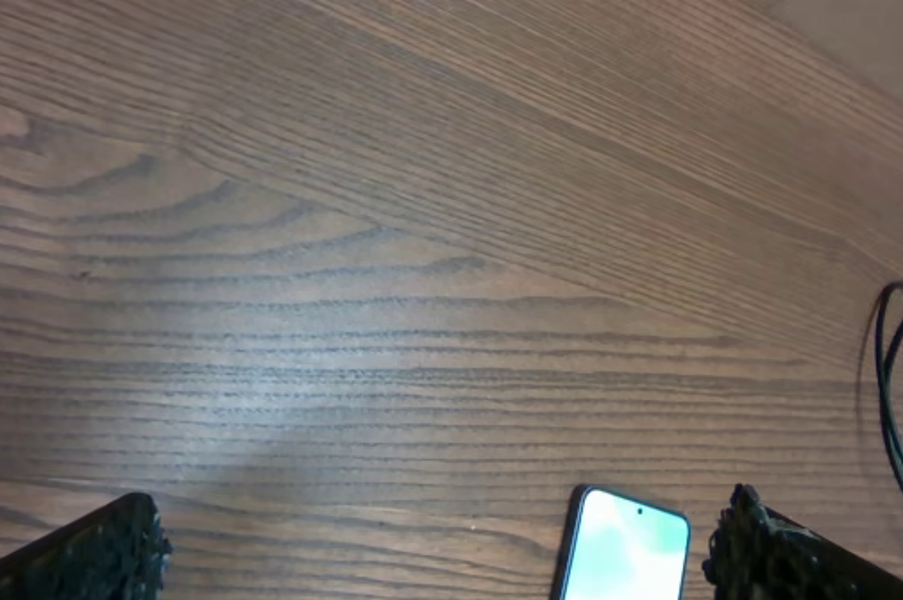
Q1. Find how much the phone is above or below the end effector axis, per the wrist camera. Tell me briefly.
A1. Should be 16.6 centimetres down.

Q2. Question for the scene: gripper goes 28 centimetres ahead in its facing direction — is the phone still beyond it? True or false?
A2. False

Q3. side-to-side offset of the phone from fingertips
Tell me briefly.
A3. 8.2 centimetres to the right or so.

